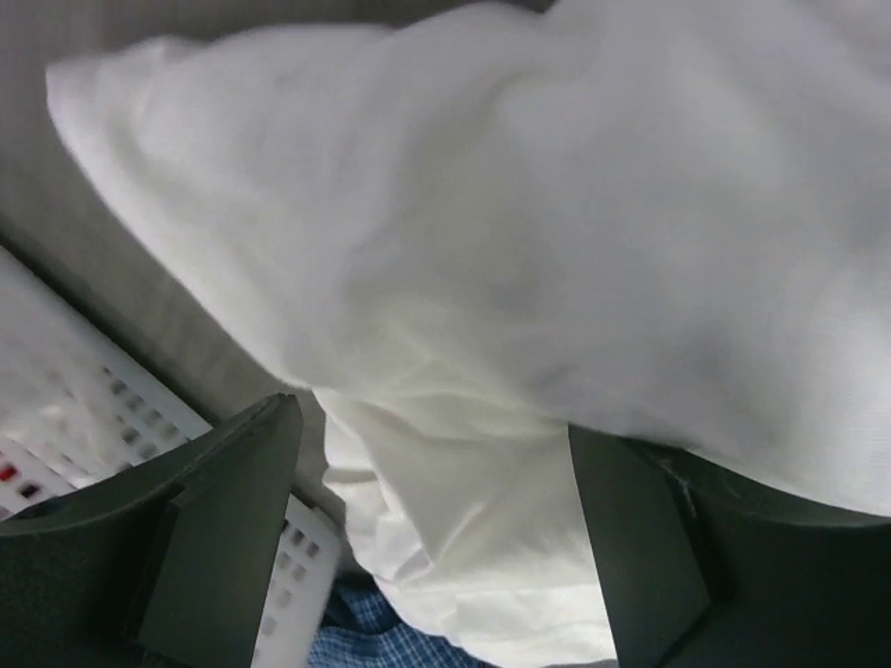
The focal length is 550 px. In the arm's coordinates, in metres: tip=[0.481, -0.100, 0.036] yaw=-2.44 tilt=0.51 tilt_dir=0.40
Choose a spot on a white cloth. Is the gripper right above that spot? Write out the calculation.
White cloth: pixel (490, 226)
Spot straight below the gripper: (434, 404)
Error right in the image: about 0.010 m
Error up in the image: about 0.053 m
Image right, in the arm's axes = (cos(yaw), sin(yaw)) = (cos(-2.44), sin(-2.44)) = (-0.764, -0.645)
Image up, in the arm's axes = (-sin(yaw), cos(yaw)) = (0.645, -0.764)
Move = error right * image right + error up * image up = 0.010 * (-0.764, -0.645) + 0.053 * (0.645, -0.764) = (0.027, -0.047) m
Goal = tip + move = (0.481, -0.100) + (0.027, -0.047) = (0.508, -0.147) m
Distance to move = sqrt(0.027^2 + (-0.047)^2) = 0.054 m
Lined up (within 0.02 m)? 0.054 >= 0.02, so no
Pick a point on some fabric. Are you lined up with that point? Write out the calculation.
Fabric: pixel (364, 633)
Spot straight below the gripper: (434, 404)
Error right in the image: about -0.048 m
Error up in the image: about -0.229 m
Image right, in the arm's axes = (cos(yaw), sin(yaw)) = (cos(-2.44), sin(-2.44)) = (-0.764, -0.645)
Image up, in the arm's axes = (-sin(yaw), cos(yaw)) = (0.645, -0.764)
Move = error right * image right + error up * image up = -0.048 * (-0.764, -0.645) + (-0.229) * (0.645, -0.764) = (-0.111, 0.206) m
Goal = tip + move = (0.481, -0.100) + (-0.111, 0.206) = (0.370, 0.106) m
Distance to move = sqrt((-0.111)^2 + 0.206^2) = 0.234 m
Lined up (within 0.02 m)? 0.234 >= 0.02, so no
